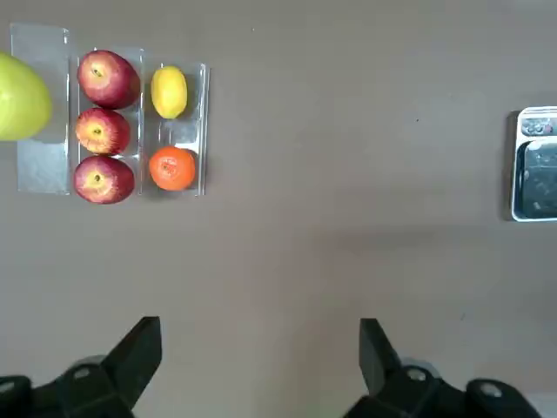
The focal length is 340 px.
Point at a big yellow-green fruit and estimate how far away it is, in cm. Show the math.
Position in the image: (26, 104)
Endpoints: (26, 64), (26, 138)
Span in the image = 138 − 64 = 74 px
Real span ≈ 9.0 cm
Depth = focal length × real span ÷ span in the image = 340 × 9.0 ÷ 74 = 41.4 cm
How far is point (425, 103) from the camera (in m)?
0.608
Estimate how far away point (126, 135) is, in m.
0.515
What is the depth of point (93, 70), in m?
0.456
